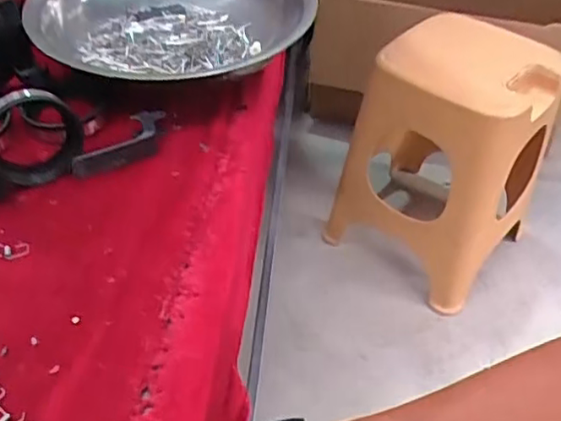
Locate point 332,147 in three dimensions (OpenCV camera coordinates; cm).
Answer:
(11.1, -13.4, 134.2)

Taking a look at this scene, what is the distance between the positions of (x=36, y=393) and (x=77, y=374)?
0.03m

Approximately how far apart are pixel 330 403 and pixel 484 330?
13.17 inches

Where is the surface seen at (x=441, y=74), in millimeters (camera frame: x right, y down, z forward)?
(278, -234, 1092)

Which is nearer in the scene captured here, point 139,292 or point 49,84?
point 139,292

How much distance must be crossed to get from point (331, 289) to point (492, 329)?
1.045 feet

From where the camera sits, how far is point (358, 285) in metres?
1.20

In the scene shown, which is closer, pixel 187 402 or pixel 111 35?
pixel 187 402

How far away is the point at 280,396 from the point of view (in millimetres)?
1100

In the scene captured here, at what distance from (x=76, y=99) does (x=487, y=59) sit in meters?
0.78

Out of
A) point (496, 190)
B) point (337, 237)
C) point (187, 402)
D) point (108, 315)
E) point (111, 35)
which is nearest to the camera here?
point (187, 402)

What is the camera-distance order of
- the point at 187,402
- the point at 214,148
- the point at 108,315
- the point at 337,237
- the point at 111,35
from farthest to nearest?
the point at 337,237 → the point at 111,35 → the point at 214,148 → the point at 108,315 → the point at 187,402

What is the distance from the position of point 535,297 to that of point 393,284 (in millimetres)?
307

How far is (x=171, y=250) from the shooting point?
446 mm

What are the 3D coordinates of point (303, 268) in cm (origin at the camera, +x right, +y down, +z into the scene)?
(4.6, 11.5, 124.4)

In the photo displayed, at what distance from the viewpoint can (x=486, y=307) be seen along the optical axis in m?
1.23

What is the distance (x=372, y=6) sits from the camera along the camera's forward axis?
3.819 ft

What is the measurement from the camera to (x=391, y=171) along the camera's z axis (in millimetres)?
1379

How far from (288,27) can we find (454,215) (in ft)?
2.07

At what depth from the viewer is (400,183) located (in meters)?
1.40

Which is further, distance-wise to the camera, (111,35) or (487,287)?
(487,287)

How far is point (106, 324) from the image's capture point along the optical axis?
1.291 ft

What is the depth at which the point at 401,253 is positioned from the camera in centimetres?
122.7
